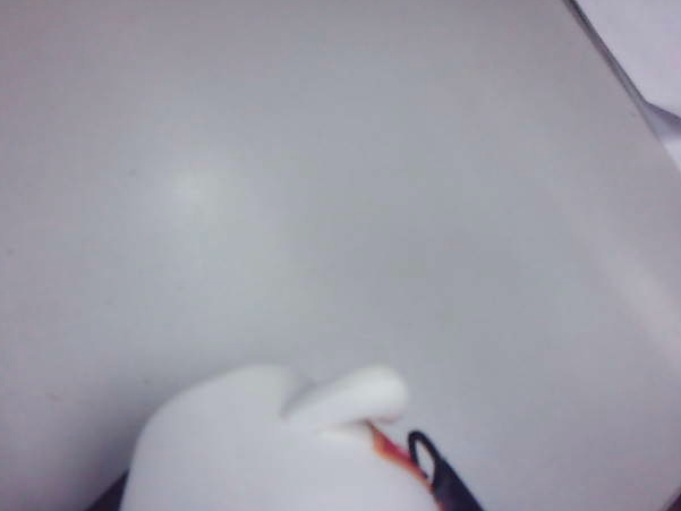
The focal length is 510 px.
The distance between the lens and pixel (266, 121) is 15.4 centimeters.
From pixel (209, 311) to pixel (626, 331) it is 12.6 centimeters.
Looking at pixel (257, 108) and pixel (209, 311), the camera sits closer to pixel (209, 311).
